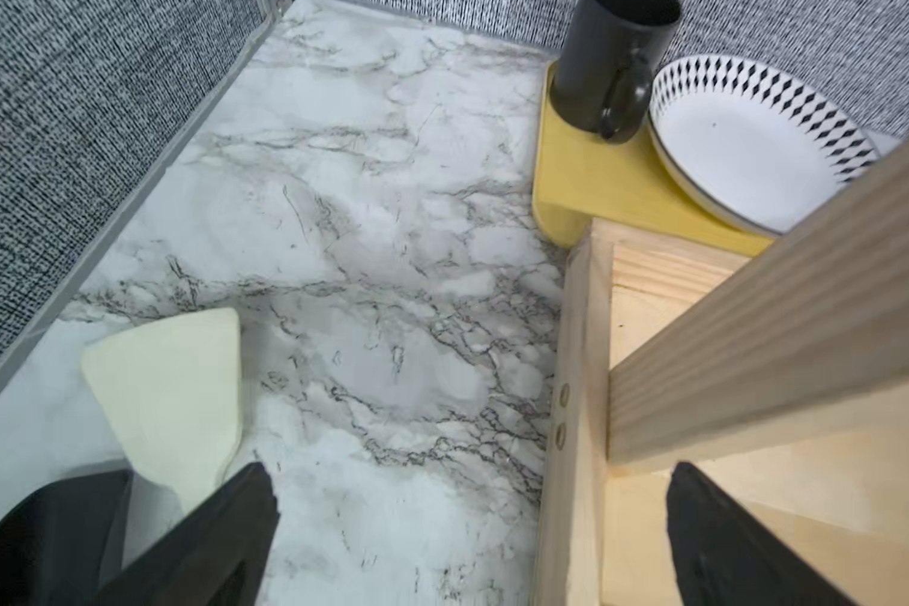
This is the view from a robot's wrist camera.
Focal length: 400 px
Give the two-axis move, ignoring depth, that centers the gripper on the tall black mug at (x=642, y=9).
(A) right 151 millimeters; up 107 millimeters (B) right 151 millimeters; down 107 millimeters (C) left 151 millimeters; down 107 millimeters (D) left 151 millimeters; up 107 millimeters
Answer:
(A) right 151 millimeters; up 107 millimeters
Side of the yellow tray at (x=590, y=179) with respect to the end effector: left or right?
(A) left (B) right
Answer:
(B) right
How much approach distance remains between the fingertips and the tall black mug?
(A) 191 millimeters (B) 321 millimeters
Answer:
(B) 321 millimeters
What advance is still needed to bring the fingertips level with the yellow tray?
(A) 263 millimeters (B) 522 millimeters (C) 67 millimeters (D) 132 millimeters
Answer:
(A) 263 millimeters
